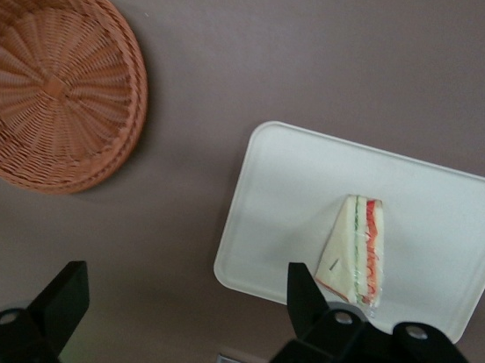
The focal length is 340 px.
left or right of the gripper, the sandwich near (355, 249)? Right.
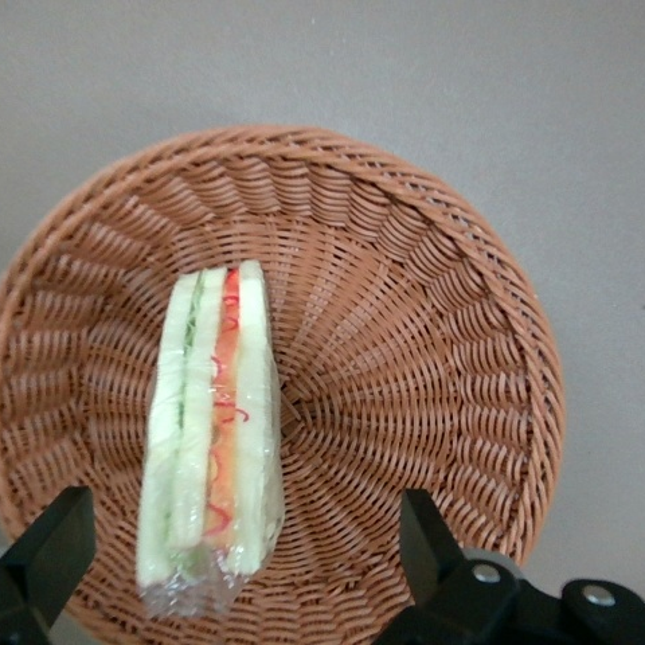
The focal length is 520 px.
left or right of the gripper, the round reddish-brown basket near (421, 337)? Right.
